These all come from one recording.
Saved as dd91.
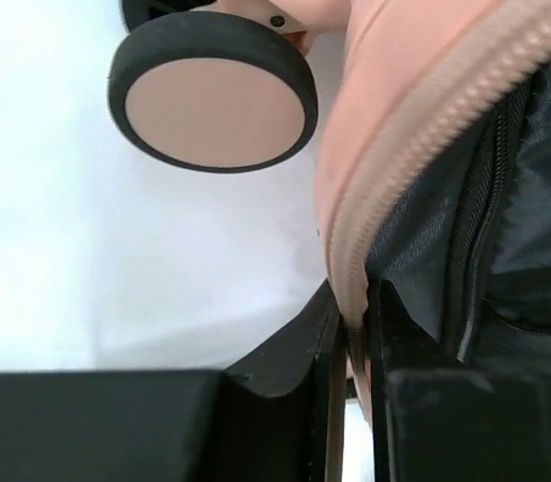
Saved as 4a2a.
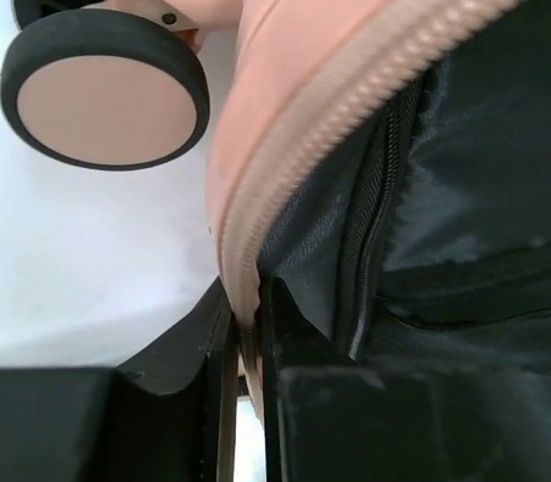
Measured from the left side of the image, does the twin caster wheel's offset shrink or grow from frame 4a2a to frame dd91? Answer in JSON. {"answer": "grow"}
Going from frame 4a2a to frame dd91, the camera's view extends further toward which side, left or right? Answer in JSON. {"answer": "left"}
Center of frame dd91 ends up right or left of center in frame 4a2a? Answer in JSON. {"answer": "left"}
